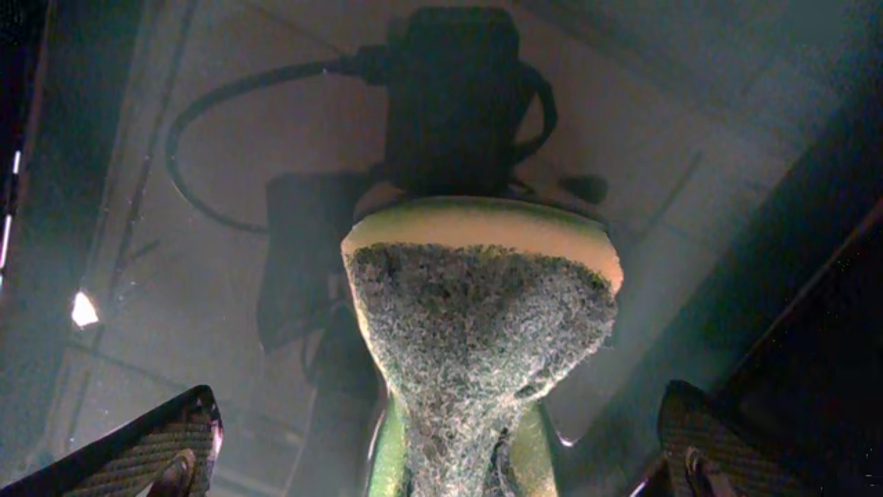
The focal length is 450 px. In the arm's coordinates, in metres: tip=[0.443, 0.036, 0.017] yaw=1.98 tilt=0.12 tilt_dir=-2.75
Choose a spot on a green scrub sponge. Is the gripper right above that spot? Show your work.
Green scrub sponge: pixel (476, 318)
Going straight down, the gripper lands at: (438, 408)
Error right in the image: about 0.007 m
Error up in the image: about 0.024 m
Image right, in the arm's axes = (cos(yaw), sin(yaw)) = (cos(1.98), sin(1.98)) = (-0.398, 0.917)
Image up, in the arm's axes = (-sin(yaw), cos(yaw)) = (-0.917, -0.398)
Move = error right * image right + error up * image up = 0.007 * (-0.398, 0.917) + 0.024 * (-0.917, -0.398) = (-0.025, -0.003) m
Goal = tip + move = (0.443, 0.036) + (-0.025, -0.003) = (0.418, 0.033) m
Length of the move = sqrt((-0.025)^2 + (-0.003)^2) = 0.025 m
Lined up (within 0.02 m)? 0.025 >= 0.02, so no
